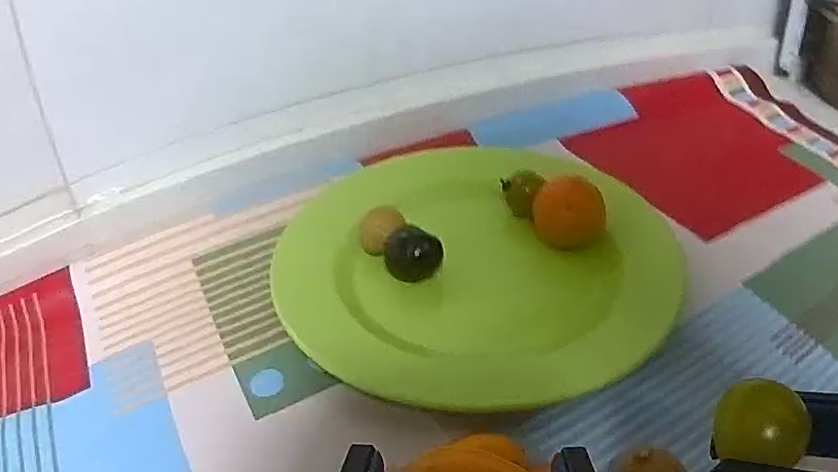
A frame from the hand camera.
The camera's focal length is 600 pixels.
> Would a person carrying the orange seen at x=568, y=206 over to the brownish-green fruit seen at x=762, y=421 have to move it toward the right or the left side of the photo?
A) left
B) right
B
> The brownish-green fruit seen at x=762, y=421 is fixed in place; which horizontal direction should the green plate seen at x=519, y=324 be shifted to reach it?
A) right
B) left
A
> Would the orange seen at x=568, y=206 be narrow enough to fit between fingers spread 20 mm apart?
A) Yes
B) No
B
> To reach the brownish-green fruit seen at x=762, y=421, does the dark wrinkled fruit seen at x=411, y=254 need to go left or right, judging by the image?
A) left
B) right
B
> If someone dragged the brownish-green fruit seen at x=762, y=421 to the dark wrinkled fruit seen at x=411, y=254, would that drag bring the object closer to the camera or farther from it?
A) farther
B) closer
A
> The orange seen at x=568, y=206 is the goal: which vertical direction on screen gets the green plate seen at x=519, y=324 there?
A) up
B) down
A
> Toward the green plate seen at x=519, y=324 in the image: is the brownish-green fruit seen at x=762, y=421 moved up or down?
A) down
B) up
B
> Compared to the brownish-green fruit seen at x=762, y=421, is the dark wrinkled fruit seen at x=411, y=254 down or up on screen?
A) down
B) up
B
